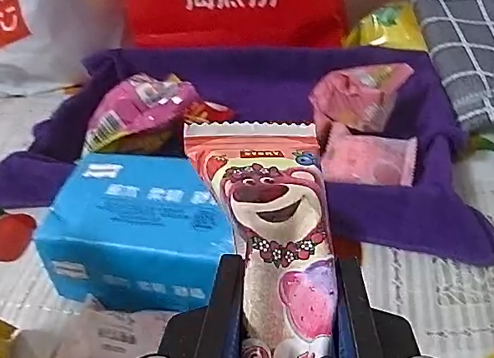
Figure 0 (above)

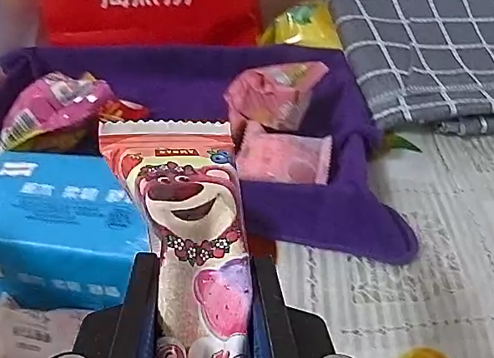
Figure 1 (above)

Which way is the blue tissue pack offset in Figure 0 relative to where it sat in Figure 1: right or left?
right
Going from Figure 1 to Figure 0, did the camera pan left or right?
left
